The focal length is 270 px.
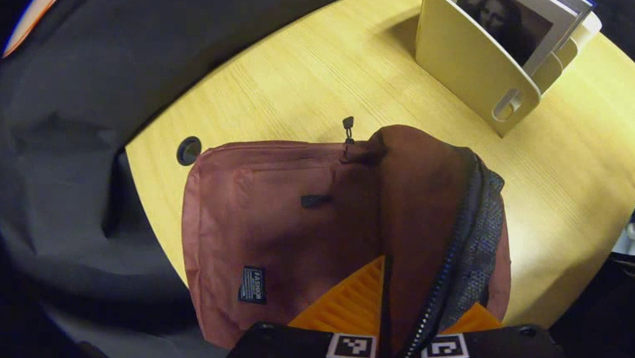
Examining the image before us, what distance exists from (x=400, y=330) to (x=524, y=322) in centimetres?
38.4

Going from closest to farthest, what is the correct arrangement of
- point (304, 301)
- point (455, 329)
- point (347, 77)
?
point (455, 329) → point (304, 301) → point (347, 77)

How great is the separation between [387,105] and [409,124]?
0.049m

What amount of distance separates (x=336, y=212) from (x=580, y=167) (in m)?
0.435

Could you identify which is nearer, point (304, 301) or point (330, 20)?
point (304, 301)

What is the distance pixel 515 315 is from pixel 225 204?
17.35 inches

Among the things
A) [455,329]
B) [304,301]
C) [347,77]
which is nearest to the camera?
[455,329]

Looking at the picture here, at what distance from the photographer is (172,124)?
1.467 ft

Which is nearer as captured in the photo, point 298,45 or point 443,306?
point 443,306

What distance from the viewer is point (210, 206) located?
297 mm

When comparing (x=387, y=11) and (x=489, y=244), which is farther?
(x=387, y=11)

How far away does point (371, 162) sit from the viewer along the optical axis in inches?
11.11

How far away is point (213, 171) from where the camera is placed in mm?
305

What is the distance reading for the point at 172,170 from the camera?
418 millimetres

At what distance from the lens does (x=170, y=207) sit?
40.3 cm

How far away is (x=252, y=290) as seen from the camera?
0.876 feet

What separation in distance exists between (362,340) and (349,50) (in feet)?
1.553

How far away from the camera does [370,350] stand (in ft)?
0.230

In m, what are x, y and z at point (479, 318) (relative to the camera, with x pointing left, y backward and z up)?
(-0.059, -0.081, -0.067)

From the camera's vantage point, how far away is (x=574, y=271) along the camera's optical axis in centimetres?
27.1

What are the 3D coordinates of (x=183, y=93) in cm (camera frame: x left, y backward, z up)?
(27.5, -46.3, 17.6)

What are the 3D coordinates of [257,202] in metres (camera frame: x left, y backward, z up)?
(0.068, -0.299, -0.030)

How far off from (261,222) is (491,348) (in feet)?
0.858
